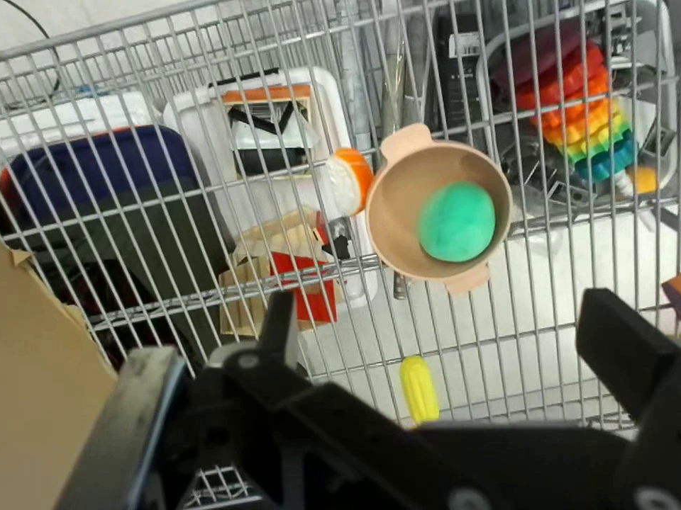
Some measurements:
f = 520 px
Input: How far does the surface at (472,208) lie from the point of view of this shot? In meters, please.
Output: 0.429 metres
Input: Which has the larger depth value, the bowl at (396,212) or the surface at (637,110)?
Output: the surface at (637,110)
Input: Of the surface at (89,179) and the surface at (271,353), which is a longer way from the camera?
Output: the surface at (89,179)
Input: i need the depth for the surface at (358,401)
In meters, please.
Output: 0.093 metres
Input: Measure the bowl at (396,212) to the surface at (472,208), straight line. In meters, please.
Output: 0.065 metres
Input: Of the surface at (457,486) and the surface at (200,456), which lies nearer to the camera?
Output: the surface at (457,486)
